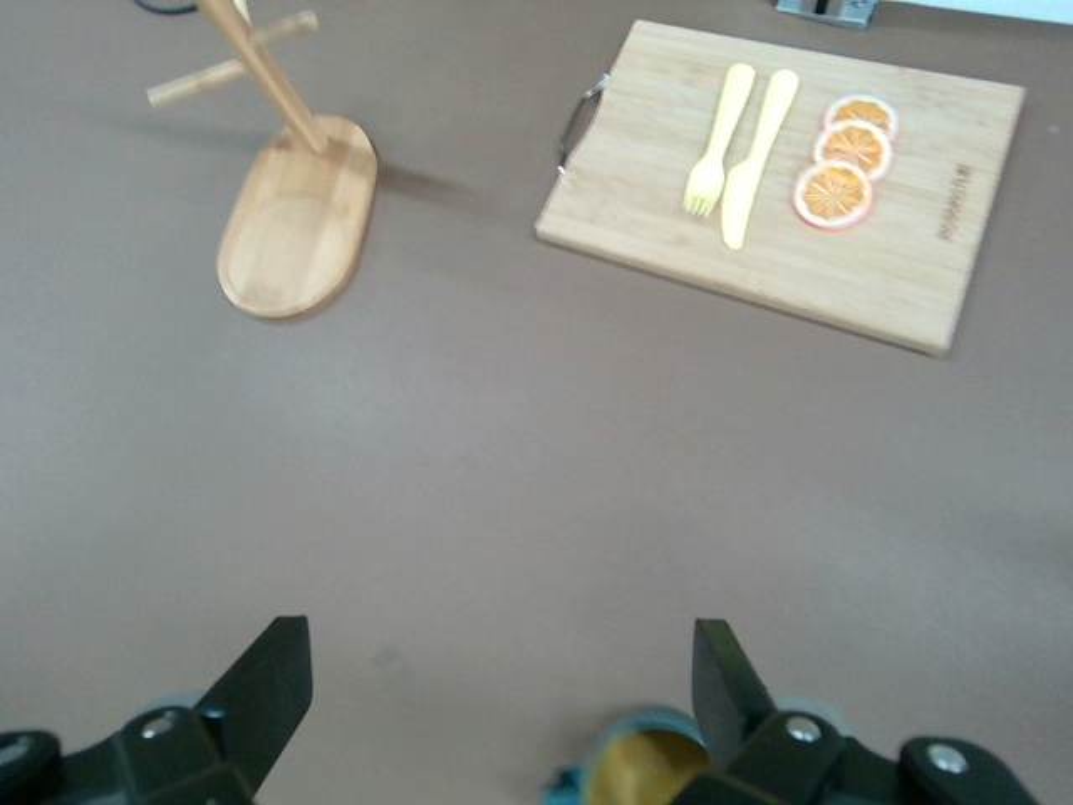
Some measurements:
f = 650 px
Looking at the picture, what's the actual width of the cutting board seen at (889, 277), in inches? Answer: 12.8in
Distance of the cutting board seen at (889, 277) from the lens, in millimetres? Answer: 485mm
